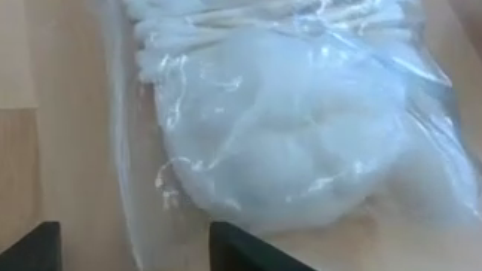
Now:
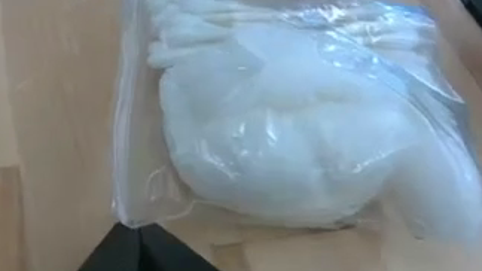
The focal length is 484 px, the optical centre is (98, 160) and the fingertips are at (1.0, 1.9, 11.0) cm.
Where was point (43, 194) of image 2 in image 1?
[58, 136]
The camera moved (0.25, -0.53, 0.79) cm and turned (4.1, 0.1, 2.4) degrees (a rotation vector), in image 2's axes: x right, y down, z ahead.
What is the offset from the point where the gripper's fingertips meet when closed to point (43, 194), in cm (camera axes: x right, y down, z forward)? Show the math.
Same point in image 1: (58, 136)
Lens distortion: small
Corrected for the turn = (58, 136) rotated by (-4.1, -0.1, -2.4) degrees = (57, 172)
Disparity in y = 172 - 194 = -22 px
Pixels from centre = 172 - 160 = 12 px
Depth = (focal length * move down - pixels from centre * move ahead) / disparity = (484 * (-0.53) - 12 * 0.79) / (-22) = (-256.52 - 9.48) / (-22) = -266 / (-22) = 12.1 cm
Right of the camera = (x - centre x) * depth / focal length = (43 - 98) * 12.1 / 484 = -1.4 cm
Down from the camera = (y - centre y) * depth / focal length = (194 - 160) * 12.1 / 484 = 0.8 cm
Offset = (right, down, depth) - fingertips = (-1.4, 0.8, 12.1) - (1.0, 1.9, 11.0) = (-2.4, -1.1, 1.1) cm
Between the fingers? maybe
